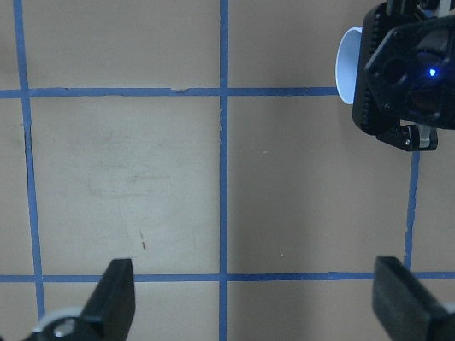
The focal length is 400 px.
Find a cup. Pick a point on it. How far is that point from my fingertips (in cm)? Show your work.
Where the fingertips would meet: pixel (252, 266), depth ≈ 15.9 cm
Cup: pixel (345, 62), depth ≈ 43.5 cm
Forward = object depth - fingertip depth = 43.5 - 15.9 = 27.6 cm
Right of the fingertips ≈ 12.1 cm
Down from the fingertips ≈ -15.5 cm
Total distance = √(forward² + right² + down²) = √(27.6² + 12.1² + (-15.5)²) = 33.9 cm
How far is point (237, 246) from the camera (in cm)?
51.4
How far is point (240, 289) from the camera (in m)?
0.524
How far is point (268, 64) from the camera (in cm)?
47.9
